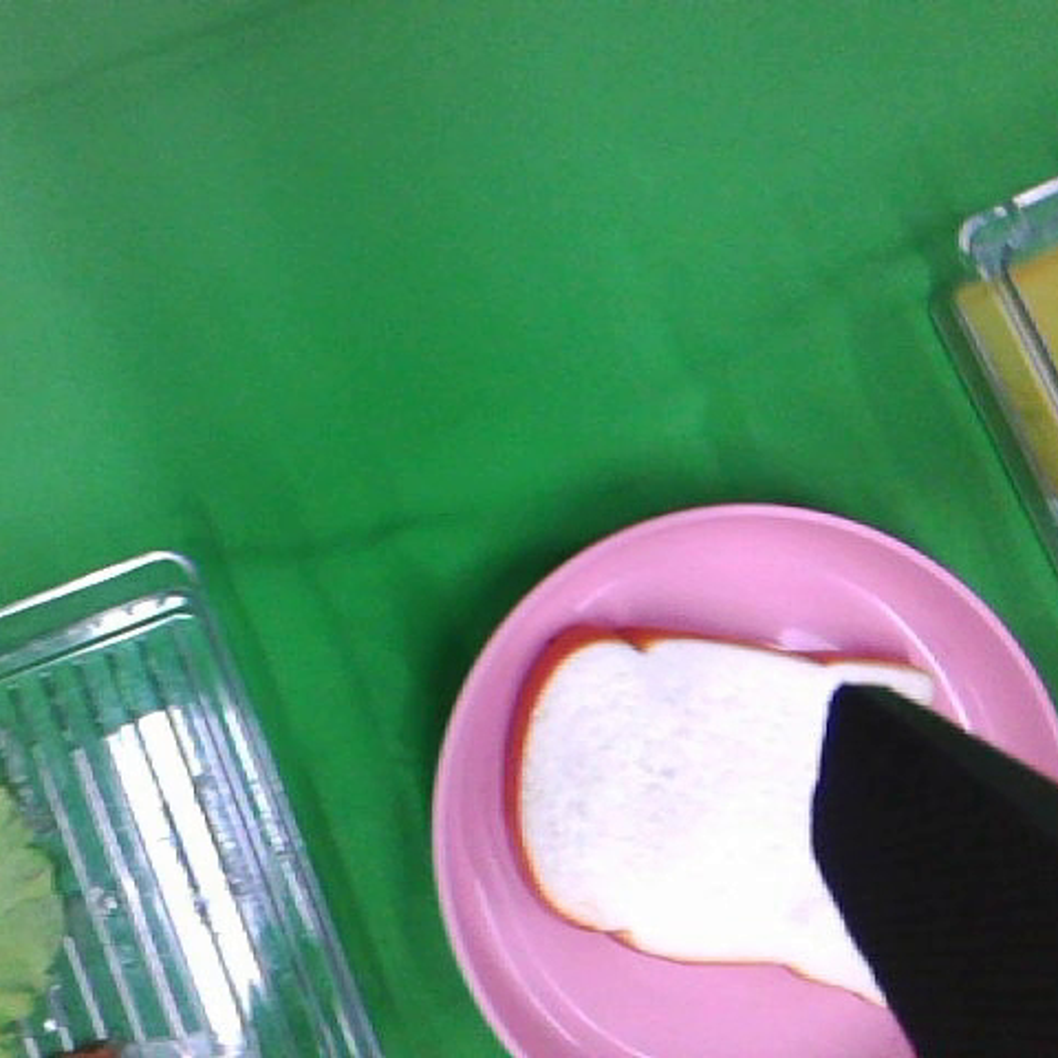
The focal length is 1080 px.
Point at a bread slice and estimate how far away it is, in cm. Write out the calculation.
Location: (666, 750)
Edge pixels: (680, 960), (733, 642)
Apparent size = √((733 − 680)² + (960 − 642)²) = 322 px
Actual size ≈ 10.1 cm
Depth = focal length × actual size ÷ apparent size = 1080 × 10.1 ÷ 322 = 33.9 cm
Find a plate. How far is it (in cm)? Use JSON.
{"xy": [794, 578], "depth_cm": 36.8}
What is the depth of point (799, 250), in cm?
38.9
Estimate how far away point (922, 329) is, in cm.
39.0
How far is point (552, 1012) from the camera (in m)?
0.35
